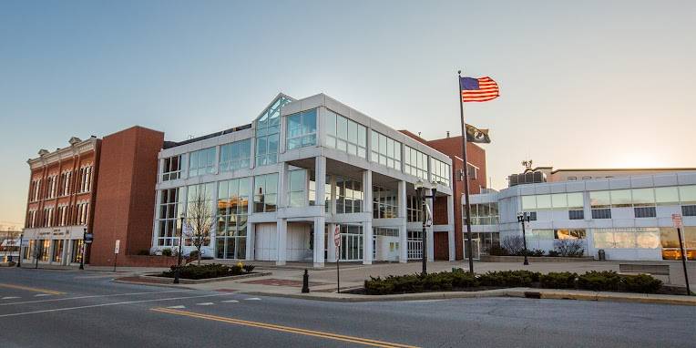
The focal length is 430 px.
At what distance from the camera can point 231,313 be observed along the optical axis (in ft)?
36.9

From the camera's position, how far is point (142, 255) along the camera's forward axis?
39.8 m

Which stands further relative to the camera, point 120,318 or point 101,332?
point 120,318

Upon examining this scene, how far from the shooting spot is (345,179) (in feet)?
125

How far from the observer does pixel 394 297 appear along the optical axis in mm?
14648

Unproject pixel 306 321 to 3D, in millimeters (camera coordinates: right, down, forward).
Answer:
(-960, 3408, 9969)

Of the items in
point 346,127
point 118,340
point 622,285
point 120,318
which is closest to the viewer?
point 118,340

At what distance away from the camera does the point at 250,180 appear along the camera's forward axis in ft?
129

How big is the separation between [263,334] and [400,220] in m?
29.5

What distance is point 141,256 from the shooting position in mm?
39594

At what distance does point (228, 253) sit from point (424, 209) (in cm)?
2516

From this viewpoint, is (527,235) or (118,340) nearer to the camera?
(118,340)

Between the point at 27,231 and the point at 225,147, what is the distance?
129 feet

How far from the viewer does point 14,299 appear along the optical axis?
15227mm

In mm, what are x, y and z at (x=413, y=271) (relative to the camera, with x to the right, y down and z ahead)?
(3997, 5953, 26406)

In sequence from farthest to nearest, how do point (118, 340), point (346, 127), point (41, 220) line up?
point (41, 220) → point (346, 127) → point (118, 340)

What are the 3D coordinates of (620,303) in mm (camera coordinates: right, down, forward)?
(8247, 3924, 13008)

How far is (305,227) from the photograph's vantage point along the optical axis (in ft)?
122

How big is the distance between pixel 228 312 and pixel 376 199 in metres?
30.9

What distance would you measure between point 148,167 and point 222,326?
4244 centimetres

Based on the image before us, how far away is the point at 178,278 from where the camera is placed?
21.9 meters

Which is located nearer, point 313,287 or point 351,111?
point 313,287

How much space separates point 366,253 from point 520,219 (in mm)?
12889
